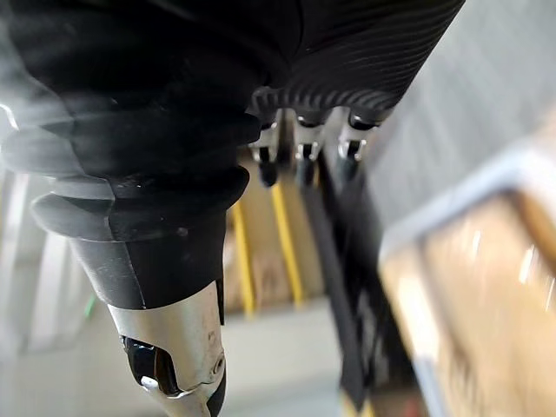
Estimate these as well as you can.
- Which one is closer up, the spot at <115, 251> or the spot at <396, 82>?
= spot at <115, 251>
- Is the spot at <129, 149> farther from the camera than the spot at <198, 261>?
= No.
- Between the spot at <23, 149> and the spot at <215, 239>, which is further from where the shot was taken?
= spot at <215, 239>
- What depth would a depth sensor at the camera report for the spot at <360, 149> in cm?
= 16.0
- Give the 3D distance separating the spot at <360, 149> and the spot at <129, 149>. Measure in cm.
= 14.0
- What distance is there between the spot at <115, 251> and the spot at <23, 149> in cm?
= 2.6
